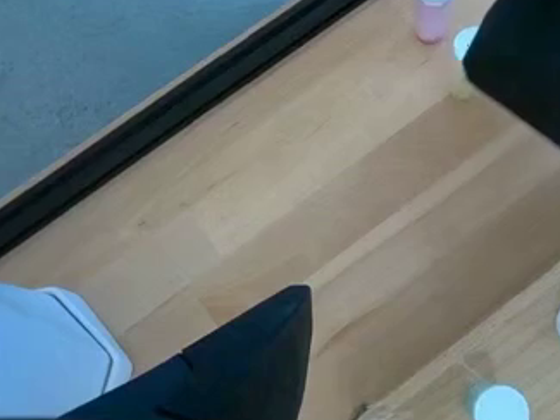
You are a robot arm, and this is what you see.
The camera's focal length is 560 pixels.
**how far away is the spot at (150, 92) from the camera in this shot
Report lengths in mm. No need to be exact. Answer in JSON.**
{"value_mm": 1408}

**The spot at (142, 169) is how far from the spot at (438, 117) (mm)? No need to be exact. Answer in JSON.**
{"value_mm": 221}

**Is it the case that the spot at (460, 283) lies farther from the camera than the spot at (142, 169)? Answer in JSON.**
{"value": false}

